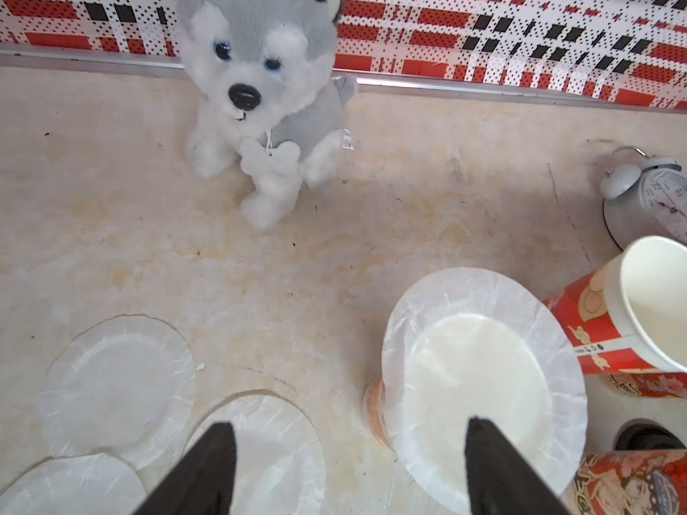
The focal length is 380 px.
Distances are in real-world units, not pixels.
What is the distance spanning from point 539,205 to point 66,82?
58.4cm

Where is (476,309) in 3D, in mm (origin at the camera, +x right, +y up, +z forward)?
(79, -28, 228)

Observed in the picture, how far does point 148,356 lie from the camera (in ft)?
1.144

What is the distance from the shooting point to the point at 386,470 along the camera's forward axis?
1.153 ft

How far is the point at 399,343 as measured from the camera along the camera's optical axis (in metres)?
0.214

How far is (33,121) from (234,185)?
0.731 ft

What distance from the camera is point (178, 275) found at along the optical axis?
37.8 cm

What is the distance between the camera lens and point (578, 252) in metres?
0.465

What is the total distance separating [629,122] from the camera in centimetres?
56.5

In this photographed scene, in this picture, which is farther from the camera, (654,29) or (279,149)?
(654,29)

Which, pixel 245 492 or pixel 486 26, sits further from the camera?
pixel 486 26

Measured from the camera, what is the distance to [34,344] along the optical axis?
13.33 inches

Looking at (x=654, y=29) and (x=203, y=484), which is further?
(x=654, y=29)

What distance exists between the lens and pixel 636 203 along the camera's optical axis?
0.450 meters

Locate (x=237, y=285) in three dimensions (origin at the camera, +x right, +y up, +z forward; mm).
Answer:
(-104, -25, 384)

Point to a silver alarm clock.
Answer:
(659, 206)

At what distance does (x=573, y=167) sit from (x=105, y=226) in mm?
573

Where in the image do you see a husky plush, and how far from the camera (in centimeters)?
[265, 59], 25.6 centimeters

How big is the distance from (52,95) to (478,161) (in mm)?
511
